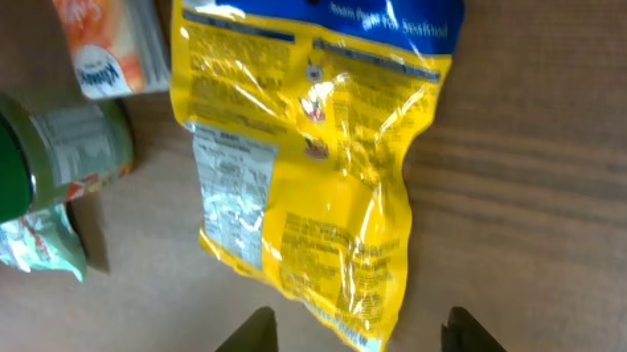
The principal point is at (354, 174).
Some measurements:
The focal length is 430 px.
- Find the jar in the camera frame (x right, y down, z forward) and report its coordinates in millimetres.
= (-158, -7, 202)
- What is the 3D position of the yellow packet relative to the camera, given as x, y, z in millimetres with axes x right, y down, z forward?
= (-17, -52, 170)
